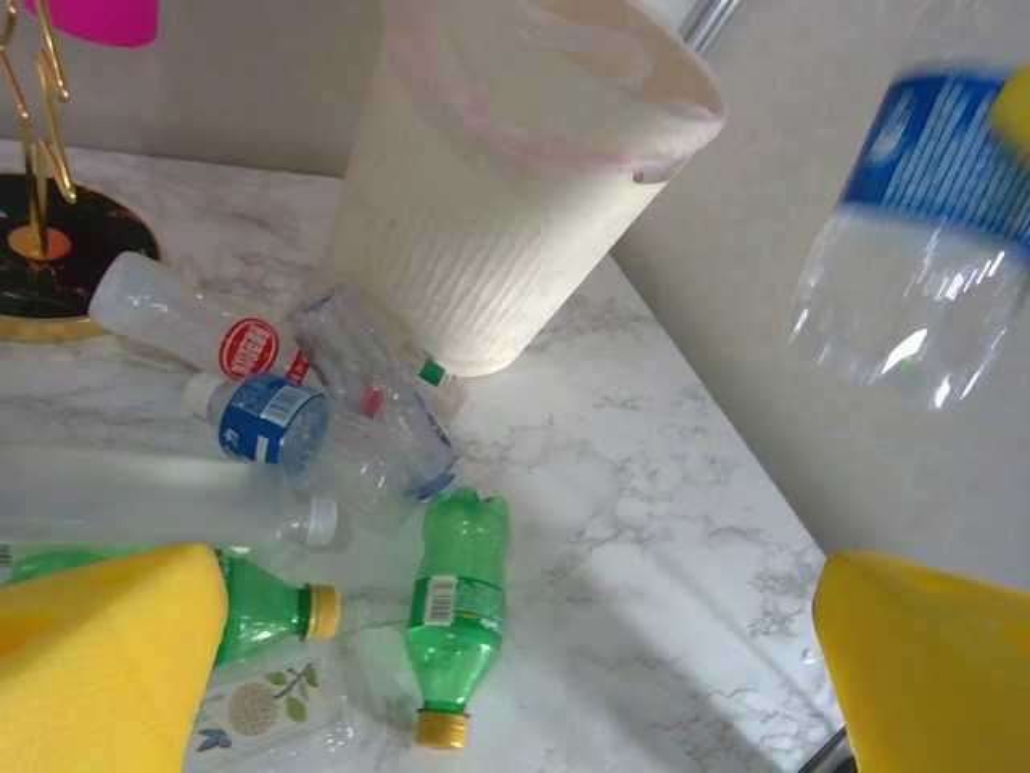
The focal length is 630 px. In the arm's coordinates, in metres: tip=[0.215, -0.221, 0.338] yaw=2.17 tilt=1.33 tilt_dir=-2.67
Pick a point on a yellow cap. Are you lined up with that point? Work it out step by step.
Yellow cap: pixel (438, 731)
Spot straight below the gripper: below the image
Gap right in the image ≈ 0.107 m
Gap up in the image ≈ 0.068 m
Image right, in the arm's axes = (cos(yaw), sin(yaw)) = (cos(2.17), sin(2.17)) = (-0.564, 0.826)
Image up, in the arm's axes = (-sin(yaw), cos(yaw)) = (-0.826, -0.564)
Move = gap right × image right + gap up × image up = 0.107 × (-0.564, 0.826) + 0.068 × (-0.826, -0.564) = (-0.117, 0.050) m
New position = tip + move = (0.215, -0.221) + (-0.117, 0.050) = (0.098, -0.171) m
Distance to move = √((-0.117)² + 0.050²) = 0.127 m
Lined up (within 0.02 m)? 0.127 ≥ 0.02, so no
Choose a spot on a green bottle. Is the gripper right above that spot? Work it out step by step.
Green bottle: pixel (456, 627)
Spot straight below the gripper: below the image
Gap right in the image ≈ 0.100 m
Gap up in the image ≈ 0.118 m
Image right, in the arm's axes = (cos(yaw), sin(yaw)) = (cos(2.17), sin(2.17)) = (-0.564, 0.826)
Image up, in the arm's axes = (-sin(yaw), cos(yaw)) = (-0.826, -0.564)
Move = gap right × image right + gap up × image up = 0.100 × (-0.564, 0.826) + 0.118 × (-0.826, -0.564) = (-0.154, 0.016) m
New position = tip + move = (0.215, -0.221) + (-0.154, 0.016) = (0.061, -0.205) m
Distance to move = √((-0.154)² + 0.016²) = 0.155 m
Lined up (within 0.02 m)? 0.155 ≥ 0.02, so no
